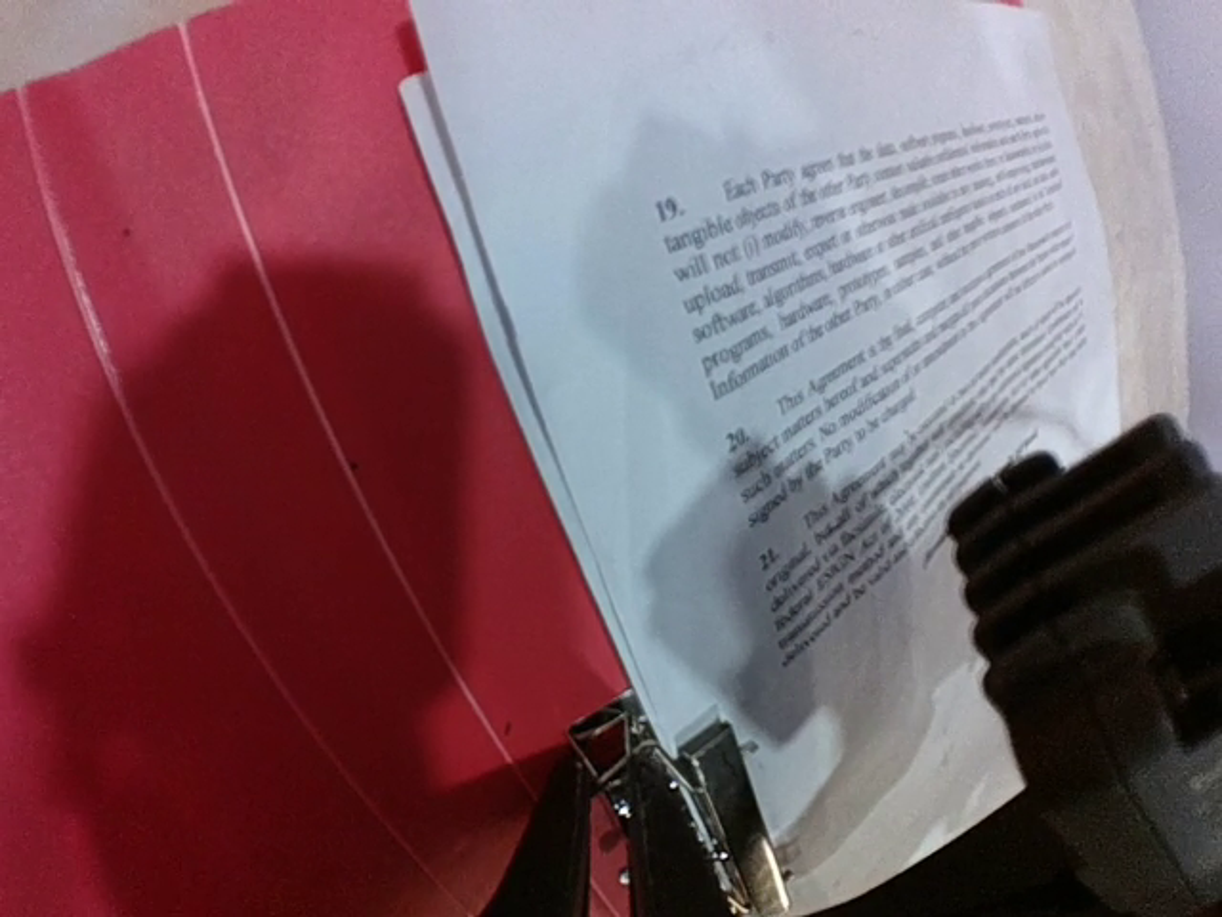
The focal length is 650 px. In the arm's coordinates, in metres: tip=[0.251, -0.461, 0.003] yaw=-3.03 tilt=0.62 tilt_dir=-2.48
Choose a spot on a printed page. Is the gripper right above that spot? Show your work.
Printed page: at (791, 237)
Spot straight below the gripper: (608, 785)
Gap right in the picture ≈ 0.037 m
Gap up in the picture ≈ 0.086 m
Picture right, in the arm's axes = (cos(yaw), sin(yaw)) = (cos(-3.03), sin(-3.03)) = (-0.994, -0.111)
Picture up, in the arm's axes = (-sin(yaw), cos(yaw)) = (0.111, -0.994)
Move = gap right × picture right + gap up × picture up = 0.037 × (-0.994, -0.111) + 0.086 × (0.111, -0.994) = (-0.027, -0.090) m
New position = tip + move = (0.251, -0.461) + (-0.027, -0.090) = (0.224, -0.551) m
Length of the move = √((-0.027)² + (-0.090)²) = 0.094 m
Lined up (within 0.02 m)? 0.094 ≥ 0.02, so no
